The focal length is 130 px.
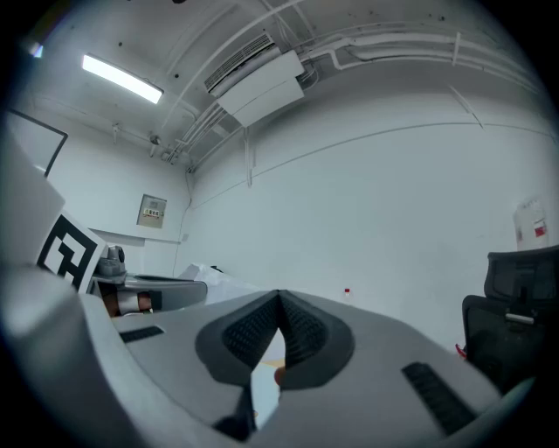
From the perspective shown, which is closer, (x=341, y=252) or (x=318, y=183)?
(x=341, y=252)

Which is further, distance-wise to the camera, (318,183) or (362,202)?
(318,183)

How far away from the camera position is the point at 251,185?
4.799 ft

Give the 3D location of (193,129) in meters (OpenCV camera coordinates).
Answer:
(-1.379, -1.474, 1.566)

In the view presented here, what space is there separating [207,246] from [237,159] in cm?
130.8

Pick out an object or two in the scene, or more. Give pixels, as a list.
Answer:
- paper [211,277]

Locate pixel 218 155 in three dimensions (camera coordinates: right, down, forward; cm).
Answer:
(-113.6, -124.6, 208.8)

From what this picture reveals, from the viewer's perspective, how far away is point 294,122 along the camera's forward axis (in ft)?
4.414

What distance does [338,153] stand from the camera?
39.77 inches

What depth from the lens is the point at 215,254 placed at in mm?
1577

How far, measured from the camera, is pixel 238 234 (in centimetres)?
142.2

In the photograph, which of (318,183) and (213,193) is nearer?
(318,183)

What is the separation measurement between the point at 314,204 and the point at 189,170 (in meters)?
2.743

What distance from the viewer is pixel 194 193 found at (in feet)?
7.492

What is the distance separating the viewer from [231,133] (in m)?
1.714

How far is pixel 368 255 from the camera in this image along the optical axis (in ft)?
2.563

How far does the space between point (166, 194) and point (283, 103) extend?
2.458m

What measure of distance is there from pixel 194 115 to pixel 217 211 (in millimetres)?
1522
